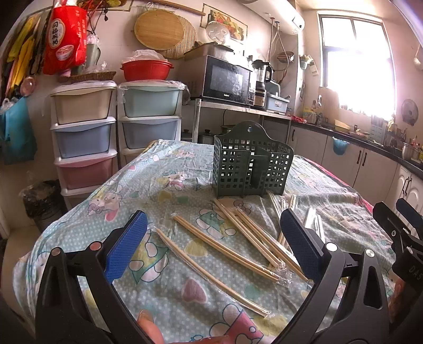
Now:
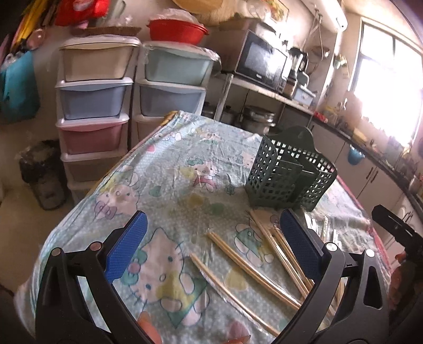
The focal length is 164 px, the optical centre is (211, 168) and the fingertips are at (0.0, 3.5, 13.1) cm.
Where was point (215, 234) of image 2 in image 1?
[179, 216]
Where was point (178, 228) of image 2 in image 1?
[148, 214]
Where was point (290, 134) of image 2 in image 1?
[240, 129]
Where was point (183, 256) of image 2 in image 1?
[151, 231]
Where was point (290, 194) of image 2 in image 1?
[250, 180]
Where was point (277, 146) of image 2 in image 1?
[231, 143]
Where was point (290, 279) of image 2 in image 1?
[255, 248]
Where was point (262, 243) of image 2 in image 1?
[223, 221]
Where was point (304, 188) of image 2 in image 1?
[263, 172]
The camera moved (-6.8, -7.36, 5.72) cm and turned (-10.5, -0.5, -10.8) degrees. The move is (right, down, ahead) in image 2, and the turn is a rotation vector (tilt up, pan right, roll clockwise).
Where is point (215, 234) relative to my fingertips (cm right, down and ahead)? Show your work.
Match in image 1: (179, 216)
Lens distortion: small
Without the rotation = (179, 216) rotated by (10.5, 0.5, 10.8) degrees = (176, 178)
Disparity in y = 178 - 234 = -56 px
Pixels from centre = 178 - 168 = 10 px
Depth = (focal length · move down - pixels from centre · move ahead) / disparity = (164 · (-7.36) - 10 · 5.72) / (-56) = (-1207.04 - 57.2) / (-56) = -1264.24 / (-56) = 22.6 cm
Right of the camera ≈ 0.6 cm
Down from the camera ≈ 9.7 cm
From the fingertips = (right, down, depth) - fingertips = (0.6, 9.7, 22.6) - (0.0, 3.5, 13.1) = (0.6, 6.2, 9.5) cm
Would closing now pinch that exact spot? no
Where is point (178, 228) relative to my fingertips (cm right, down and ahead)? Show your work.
Match in image 1: (148, 214)
Lens distortion: small
Without the rotation = (148, 214) rotated by (10.5, 0.5, 10.8) degrees = (147, 171)
Disparity in y = 171 - 228 = -57 px
Pixels from centre = 171 - 168 = 3 px
Depth = (focal length · move down - pixels from centre · move ahead) / disparity = (164 · (-7.36) - 3 · 5.72) / (-57) = (-1207.04 - 17.16) / (-57) = -1224.2 / (-57) = 21.5 cm
Right of the camera ≈ -4.6 cm
Down from the camera ≈ 8.4 cm
From the fingertips = (right, down, depth) - fingertips = (-4.6, 8.4, 21.5) - (0.0, 3.5, 13.1) = (-4.6, 4.9, 8.4) cm
Would closing now pinch that exact spot? no
